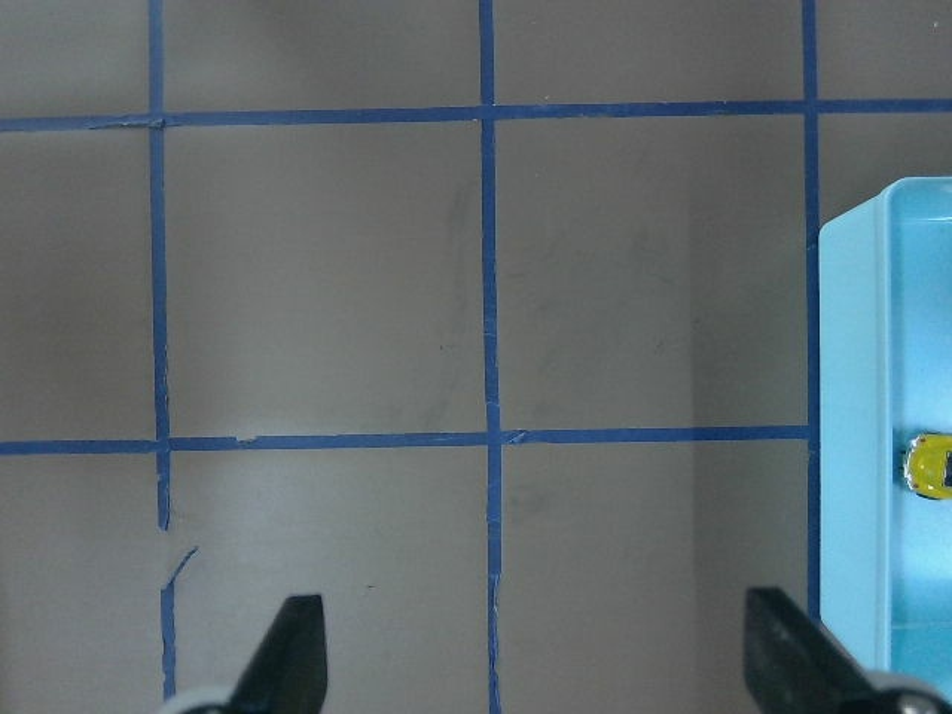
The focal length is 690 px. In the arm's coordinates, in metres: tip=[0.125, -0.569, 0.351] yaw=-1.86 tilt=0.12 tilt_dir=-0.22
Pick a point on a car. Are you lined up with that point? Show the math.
Car: pixel (927, 469)
Where the gripper would land: (502, 449)
Offset right in the picture ≈ 0.301 m
Offset up in the picture ≈ -0.016 m
Picture right, in the arm's axes = (cos(yaw), sin(yaw)) = (cos(-1.86), sin(-1.86)) = (-0.285, -0.958)
Picture up, in the arm's axes = (-sin(yaw), cos(yaw)) = (0.958, -0.285)
Move = offset right * picture right + offset up * picture up = 0.301 * (-0.285, -0.958) + (-0.016) * (0.958, -0.285) = (-0.101, -0.284) m
Goal = tip + move = (0.125, -0.569) + (-0.101, -0.284) = (0.024, -0.853) m
Distance to move = sqrt((-0.101)^2 + (-0.284)^2) = 0.301 m
Lined up (within 0.02 m)? 0.301 >= 0.02, so no
